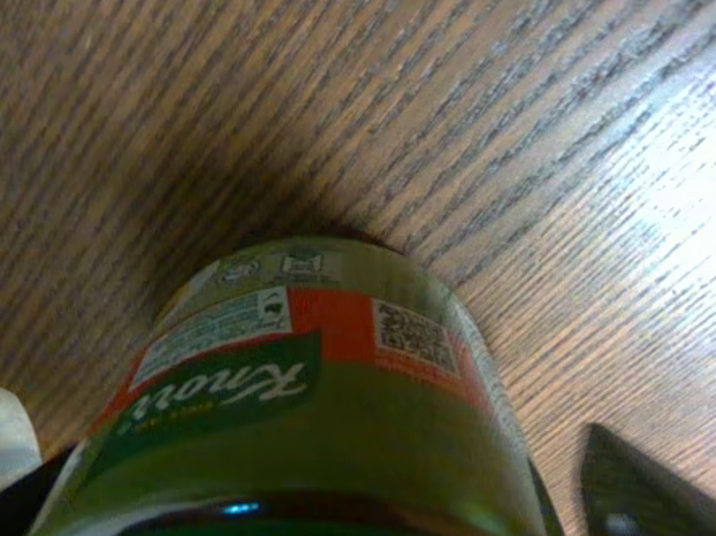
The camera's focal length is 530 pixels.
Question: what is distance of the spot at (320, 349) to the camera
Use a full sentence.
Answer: The spot at (320, 349) has a depth from the camera of 2.5 inches.

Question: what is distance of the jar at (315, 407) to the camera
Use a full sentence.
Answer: The jar at (315, 407) has a depth from the camera of 2.2 inches.

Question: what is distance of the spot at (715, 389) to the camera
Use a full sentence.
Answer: The spot at (715, 389) has a depth from the camera of 4.6 inches.

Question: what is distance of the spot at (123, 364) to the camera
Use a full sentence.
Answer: The spot at (123, 364) has a depth from the camera of 4.3 inches.

